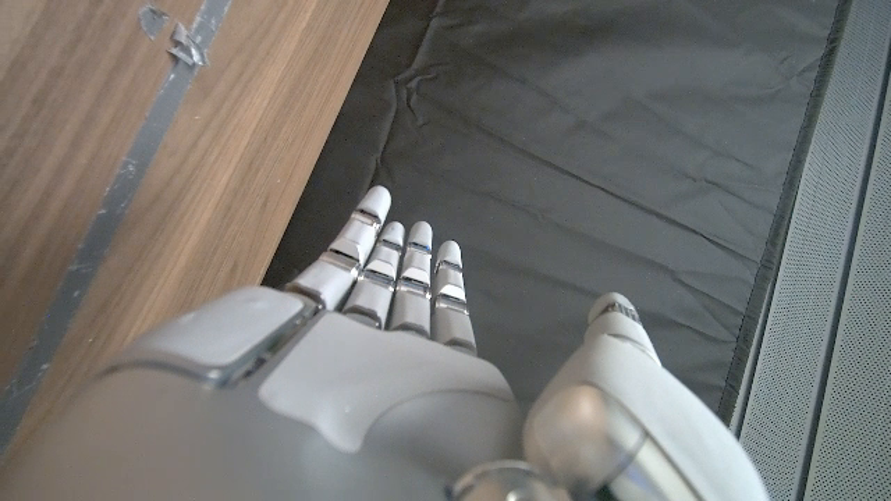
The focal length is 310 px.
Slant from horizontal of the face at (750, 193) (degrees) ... 88
